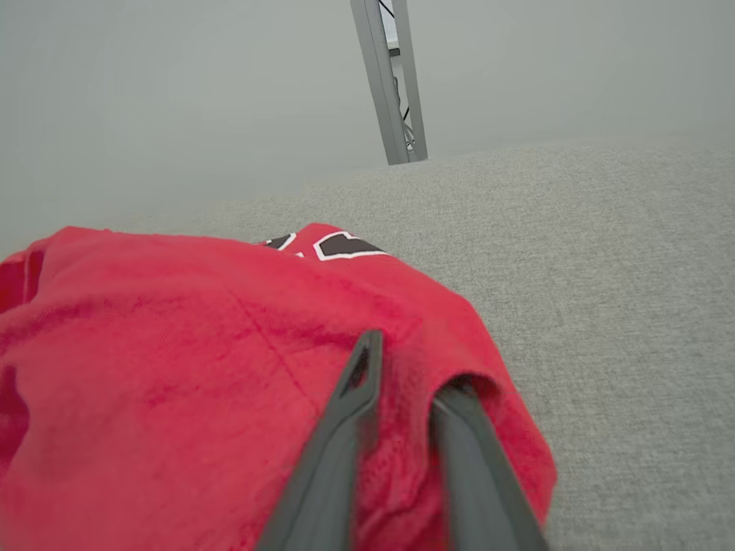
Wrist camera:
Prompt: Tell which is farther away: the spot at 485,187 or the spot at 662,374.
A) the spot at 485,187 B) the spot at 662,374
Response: A

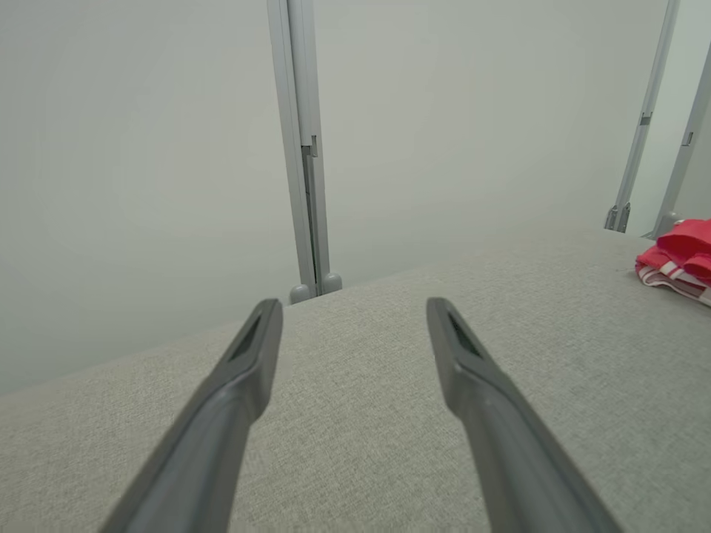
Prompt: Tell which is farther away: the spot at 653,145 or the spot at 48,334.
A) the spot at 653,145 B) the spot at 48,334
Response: A

